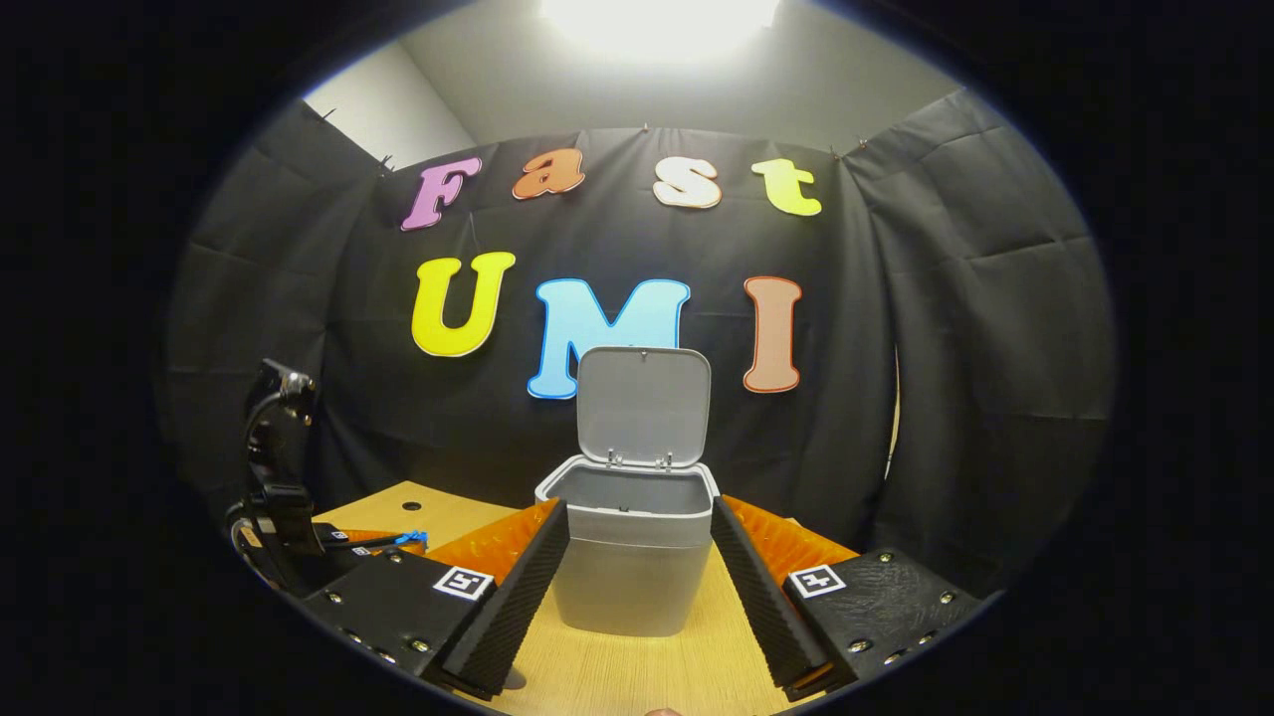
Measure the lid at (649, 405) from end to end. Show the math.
Real span ≈ 19.3 cm
Endpoints: (577, 402), (708, 409)
Apparent span = √((708 - 577)² + (409 - 402)²) = 131 px
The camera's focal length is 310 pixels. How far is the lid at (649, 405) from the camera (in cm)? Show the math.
Distance from the camera = focal length × real span / apparent span = 310 × 19.3 / 131 = 45.7 cm
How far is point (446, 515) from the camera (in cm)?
54.8
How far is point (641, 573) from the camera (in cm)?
27.0
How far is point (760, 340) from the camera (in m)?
0.685
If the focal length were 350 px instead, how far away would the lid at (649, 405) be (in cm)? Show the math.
Distance from the camera = focal length × real span / apparent span = 350 × 19.3 / 131 = 51.6 cm
